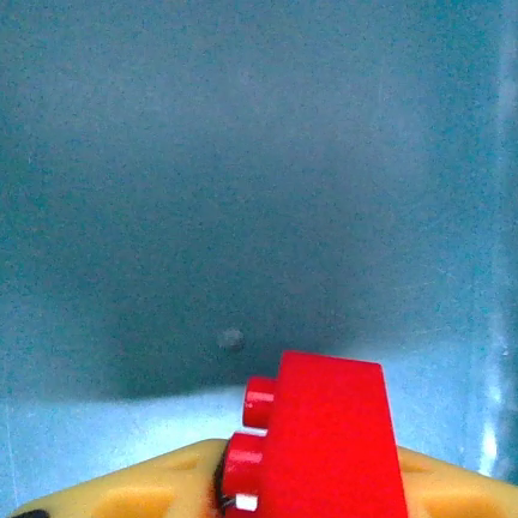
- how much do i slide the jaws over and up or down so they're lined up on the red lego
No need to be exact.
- right 0 in, up 1 in
